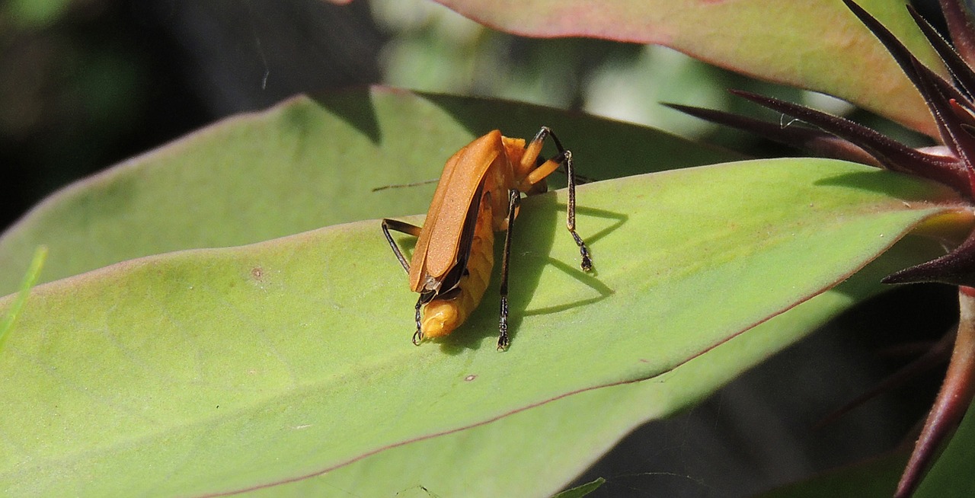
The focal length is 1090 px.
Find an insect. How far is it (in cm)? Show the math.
Pixel: (474, 228)
Edge pixels: (413, 343), (542, 127)
Span in the image = sqrt((542 - 413)^2 + (343 - 127)^2) = 252 px
True span ≈ 1.3 cm
Distance = focal length * true span / span in the image = 1090 * 1.3 / 252 = 5.6 cm
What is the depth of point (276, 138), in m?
0.059
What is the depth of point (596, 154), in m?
0.058
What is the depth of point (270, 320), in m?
0.045
